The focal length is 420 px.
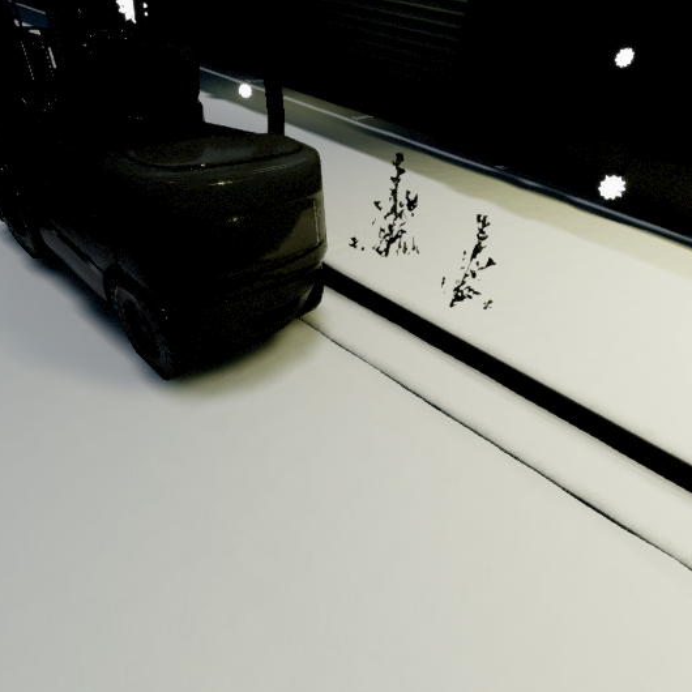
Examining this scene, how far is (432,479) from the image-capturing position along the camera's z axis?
2.09 m

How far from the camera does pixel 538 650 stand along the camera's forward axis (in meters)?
1.55

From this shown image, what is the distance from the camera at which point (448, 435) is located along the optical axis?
7.60 ft

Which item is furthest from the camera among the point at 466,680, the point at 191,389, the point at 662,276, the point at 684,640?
the point at 662,276

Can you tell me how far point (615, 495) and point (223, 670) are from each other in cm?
190

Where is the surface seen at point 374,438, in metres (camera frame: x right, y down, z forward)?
(0.15, 0.50, 2.24)

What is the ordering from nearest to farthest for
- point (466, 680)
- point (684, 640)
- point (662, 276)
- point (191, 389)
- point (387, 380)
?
point (466, 680) < point (684, 640) < point (191, 389) < point (387, 380) < point (662, 276)

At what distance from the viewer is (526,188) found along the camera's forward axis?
16.7 ft

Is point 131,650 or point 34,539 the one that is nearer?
point 131,650

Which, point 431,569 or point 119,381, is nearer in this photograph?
point 431,569

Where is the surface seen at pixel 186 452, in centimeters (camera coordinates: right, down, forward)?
(-77, 52, 207)

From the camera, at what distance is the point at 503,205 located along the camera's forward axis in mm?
4492

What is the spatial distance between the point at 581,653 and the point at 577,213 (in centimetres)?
440

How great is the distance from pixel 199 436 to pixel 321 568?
35.3 inches

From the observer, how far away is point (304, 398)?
240cm

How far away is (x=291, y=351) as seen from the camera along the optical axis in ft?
8.85

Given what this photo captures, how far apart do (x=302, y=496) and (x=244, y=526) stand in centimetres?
28

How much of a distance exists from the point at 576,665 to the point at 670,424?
130 centimetres

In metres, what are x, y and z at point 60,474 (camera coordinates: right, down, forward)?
(-1.26, 0.57, 1.92)

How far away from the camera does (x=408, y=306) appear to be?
2.77 m

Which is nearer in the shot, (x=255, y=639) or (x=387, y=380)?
(x=255, y=639)

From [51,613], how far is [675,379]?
3.33m

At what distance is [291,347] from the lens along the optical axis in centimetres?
272
